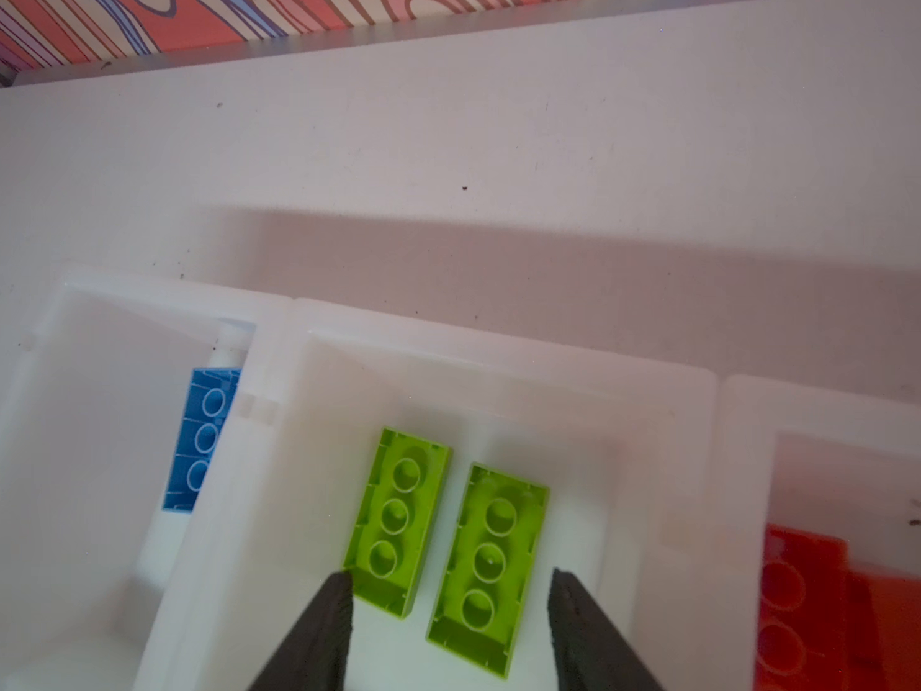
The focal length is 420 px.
1. Moving the center of a region of interest from the lime green lego at (498, 526) over to the blue lego at (213, 382), is the horizontal move to the right or left?
left
2. If your gaze crosses the photo side to side and lands on the lime green lego at (498, 526) later than the blue lego at (213, 382), which edge is it heading toward, right or left?
right
